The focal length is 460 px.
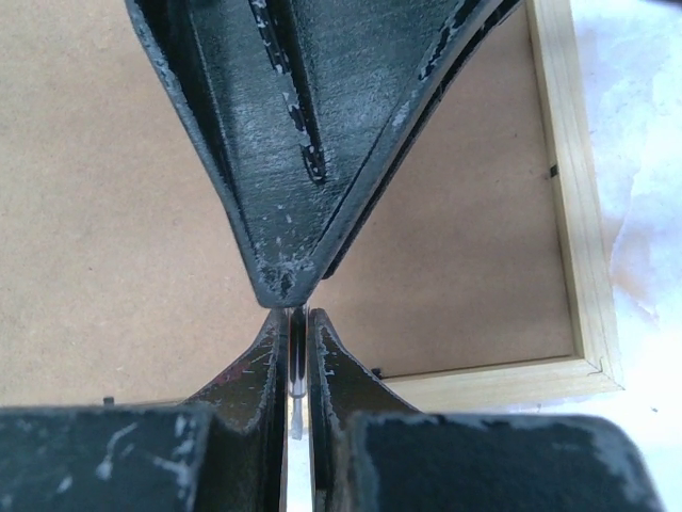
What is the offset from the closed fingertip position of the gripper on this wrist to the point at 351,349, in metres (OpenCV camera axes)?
(0.017, 0.020, 0.058)

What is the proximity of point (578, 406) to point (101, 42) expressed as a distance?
10.94 inches

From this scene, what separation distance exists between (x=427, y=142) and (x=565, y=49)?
0.070 metres

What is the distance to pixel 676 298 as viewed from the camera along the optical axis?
21.6 centimetres

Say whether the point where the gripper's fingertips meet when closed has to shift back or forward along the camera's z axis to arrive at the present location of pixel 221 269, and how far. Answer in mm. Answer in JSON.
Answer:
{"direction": "forward", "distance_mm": 58}

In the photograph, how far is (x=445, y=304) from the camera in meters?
0.207

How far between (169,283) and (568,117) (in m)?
0.190

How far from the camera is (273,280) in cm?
10.6

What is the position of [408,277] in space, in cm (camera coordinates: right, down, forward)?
(3.0, 1.0, 20.7)

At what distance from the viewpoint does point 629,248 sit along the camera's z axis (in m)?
0.216

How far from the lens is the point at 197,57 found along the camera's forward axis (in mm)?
88

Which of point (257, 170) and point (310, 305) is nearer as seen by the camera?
point (257, 170)

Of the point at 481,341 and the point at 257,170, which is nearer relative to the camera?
the point at 257,170

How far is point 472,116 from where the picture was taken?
0.689ft

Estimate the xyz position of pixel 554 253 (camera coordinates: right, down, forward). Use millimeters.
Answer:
(94, -1, 209)

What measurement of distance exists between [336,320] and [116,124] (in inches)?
5.36

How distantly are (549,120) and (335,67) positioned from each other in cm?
15.5

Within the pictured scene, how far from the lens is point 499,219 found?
8.22 inches

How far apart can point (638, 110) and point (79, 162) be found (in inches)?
10.21

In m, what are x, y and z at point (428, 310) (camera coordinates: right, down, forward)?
(0.039, 0.024, 0.207)

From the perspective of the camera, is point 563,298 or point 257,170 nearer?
point 257,170

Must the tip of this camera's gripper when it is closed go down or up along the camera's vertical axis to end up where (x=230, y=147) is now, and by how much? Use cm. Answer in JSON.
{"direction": "up", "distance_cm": 4.4}

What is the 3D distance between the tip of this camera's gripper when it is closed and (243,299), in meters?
0.066

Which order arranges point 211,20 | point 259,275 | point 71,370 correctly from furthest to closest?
point 71,370
point 259,275
point 211,20

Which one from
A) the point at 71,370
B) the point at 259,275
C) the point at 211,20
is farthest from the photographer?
the point at 71,370

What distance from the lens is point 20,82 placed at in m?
0.208

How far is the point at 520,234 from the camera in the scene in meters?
0.209
